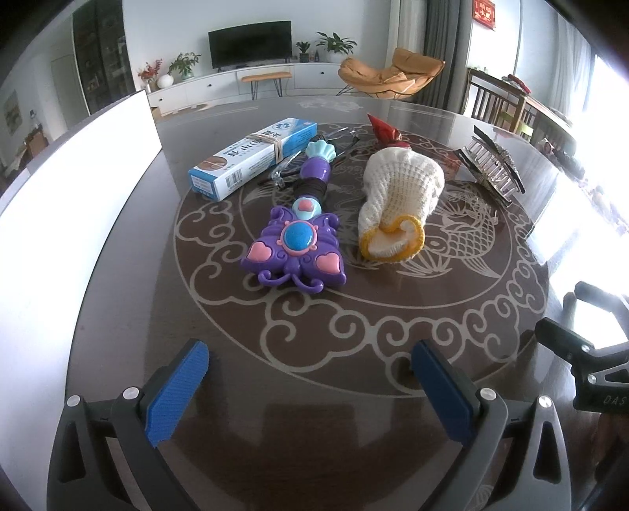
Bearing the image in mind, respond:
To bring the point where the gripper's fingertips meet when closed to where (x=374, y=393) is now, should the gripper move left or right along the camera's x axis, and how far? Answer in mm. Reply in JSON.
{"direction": "right", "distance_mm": 32}

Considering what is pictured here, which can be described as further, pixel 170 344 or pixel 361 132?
pixel 361 132

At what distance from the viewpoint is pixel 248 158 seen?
0.607 ft

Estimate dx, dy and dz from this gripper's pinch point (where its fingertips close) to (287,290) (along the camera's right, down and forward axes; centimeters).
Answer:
(-1.1, -2.5, 0.7)

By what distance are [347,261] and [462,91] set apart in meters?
2.733

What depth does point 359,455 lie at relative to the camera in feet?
0.279

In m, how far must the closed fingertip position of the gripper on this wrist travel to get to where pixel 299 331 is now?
0.010

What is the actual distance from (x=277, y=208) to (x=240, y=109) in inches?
13.92

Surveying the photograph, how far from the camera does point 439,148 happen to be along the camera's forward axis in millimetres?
265

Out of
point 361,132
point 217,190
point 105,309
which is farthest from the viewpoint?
point 361,132

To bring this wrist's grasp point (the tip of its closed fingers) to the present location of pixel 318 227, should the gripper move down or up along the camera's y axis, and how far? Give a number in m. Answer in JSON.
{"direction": "up", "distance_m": 0.061}

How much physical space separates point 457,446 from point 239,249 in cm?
17.5

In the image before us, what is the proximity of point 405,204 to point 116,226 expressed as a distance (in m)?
0.247

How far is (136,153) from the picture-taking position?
21.2 centimetres

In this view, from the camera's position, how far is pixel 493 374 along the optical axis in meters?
0.102

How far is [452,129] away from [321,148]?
0.348 meters

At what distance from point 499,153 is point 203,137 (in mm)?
373

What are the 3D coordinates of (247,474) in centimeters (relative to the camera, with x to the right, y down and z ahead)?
(-2.7, 9.1, 7.9)

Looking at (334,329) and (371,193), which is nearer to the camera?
(334,329)

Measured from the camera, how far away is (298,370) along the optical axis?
0.111 metres

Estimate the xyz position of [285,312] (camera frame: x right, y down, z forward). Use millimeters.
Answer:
(-12, 21, 129)

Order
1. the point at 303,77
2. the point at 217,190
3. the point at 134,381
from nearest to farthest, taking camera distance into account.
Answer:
1. the point at 134,381
2. the point at 217,190
3. the point at 303,77

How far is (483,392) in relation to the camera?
61 mm

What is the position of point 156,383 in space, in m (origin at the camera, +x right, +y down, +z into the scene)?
(-0.056, 0.041, 0.070)

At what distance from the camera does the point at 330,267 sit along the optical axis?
124mm

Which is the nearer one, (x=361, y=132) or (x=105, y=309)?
(x=105, y=309)

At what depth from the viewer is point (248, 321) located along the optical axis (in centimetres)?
12.6
